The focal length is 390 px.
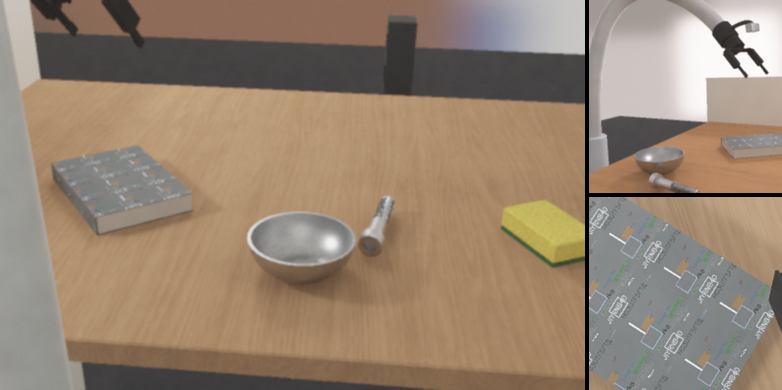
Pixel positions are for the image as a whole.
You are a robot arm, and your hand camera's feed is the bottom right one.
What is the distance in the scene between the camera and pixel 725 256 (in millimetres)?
344

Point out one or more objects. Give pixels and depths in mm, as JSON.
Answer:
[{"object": "book", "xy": [640, 304], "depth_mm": 311}]

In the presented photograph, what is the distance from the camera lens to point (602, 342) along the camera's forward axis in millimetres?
309

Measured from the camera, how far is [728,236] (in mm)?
345

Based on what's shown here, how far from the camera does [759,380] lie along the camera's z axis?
1.127 feet

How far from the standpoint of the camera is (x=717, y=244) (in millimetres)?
344

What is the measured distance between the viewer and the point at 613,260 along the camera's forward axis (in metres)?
0.311

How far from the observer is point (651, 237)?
31.3cm
